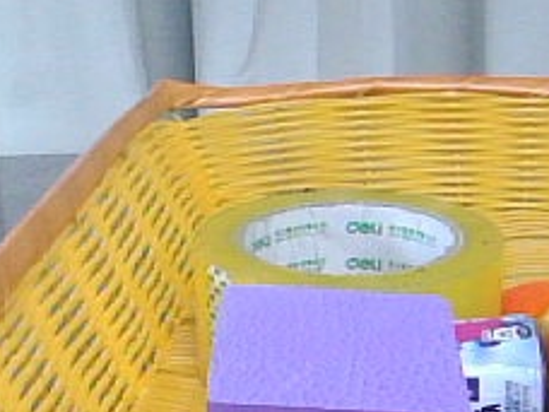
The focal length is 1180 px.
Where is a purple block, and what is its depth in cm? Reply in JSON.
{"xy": [309, 360], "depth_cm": 27.9}
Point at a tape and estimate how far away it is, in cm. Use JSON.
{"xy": [367, 239], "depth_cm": 45.5}
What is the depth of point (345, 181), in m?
0.563
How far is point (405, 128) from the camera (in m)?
0.561
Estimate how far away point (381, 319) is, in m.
0.300
